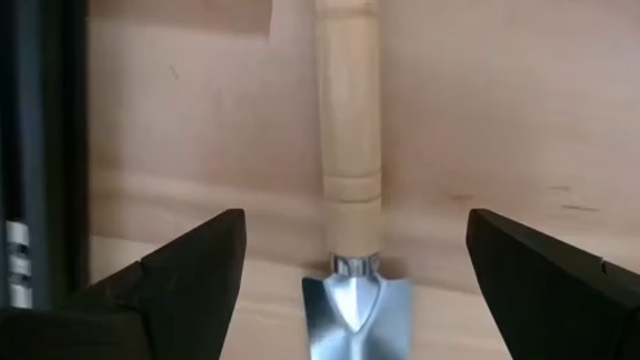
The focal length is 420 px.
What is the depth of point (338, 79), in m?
0.110
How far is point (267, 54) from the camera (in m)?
0.119
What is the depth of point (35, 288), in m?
0.122
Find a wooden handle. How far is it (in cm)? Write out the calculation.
Position in the image: (360, 207)
Edges: (319, 90), (379, 88)
Apparent size = sqrt((379 - 319)**2 + (90 - 88)**2) = 60 px
Real size ~ 1.6 cm
Distance from the camera = focal length * real size / apparent size = 420 * 1.6 / 60 = 11.2 cm
